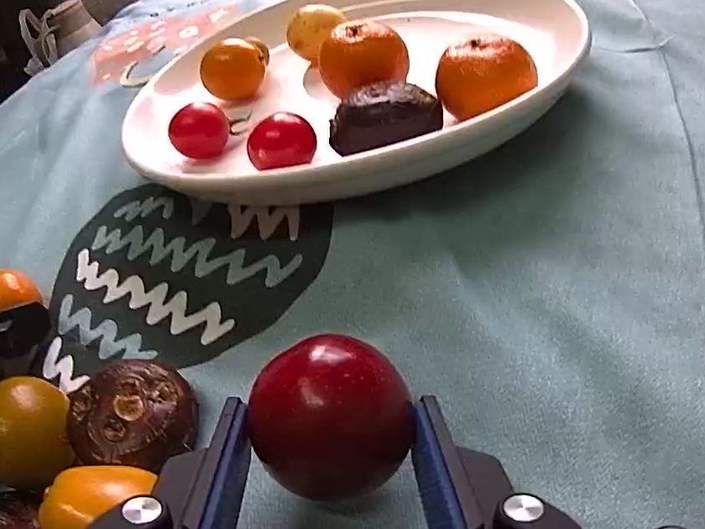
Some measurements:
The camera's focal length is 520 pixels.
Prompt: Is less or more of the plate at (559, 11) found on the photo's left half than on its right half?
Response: Less.

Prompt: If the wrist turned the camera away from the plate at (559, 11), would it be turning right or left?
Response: Left.

